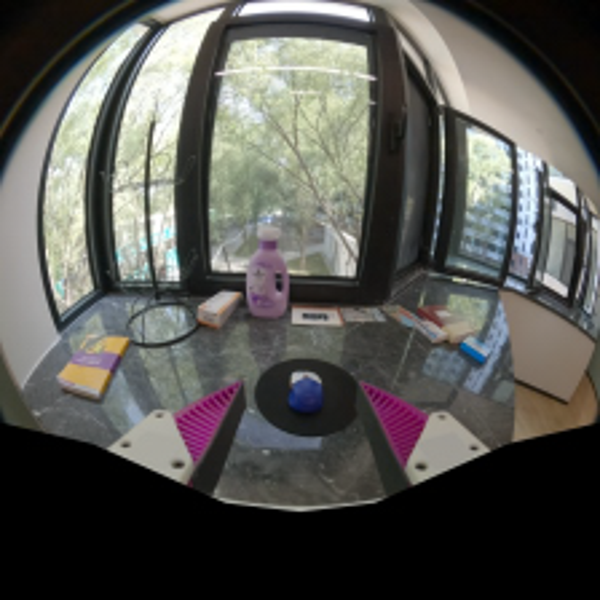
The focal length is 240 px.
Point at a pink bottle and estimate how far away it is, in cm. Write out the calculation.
Pixel: (266, 271)
Edges: (267, 226), (267, 317)
Size in the image = 317 - 226 = 91 px
True size: about 26.9 cm
Distance from the camera = focal length * true size / size in the image = 240 * 26.9 / 91 = 70.9 cm
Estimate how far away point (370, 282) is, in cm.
80.7
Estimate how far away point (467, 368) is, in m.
0.510
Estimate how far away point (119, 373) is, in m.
0.410
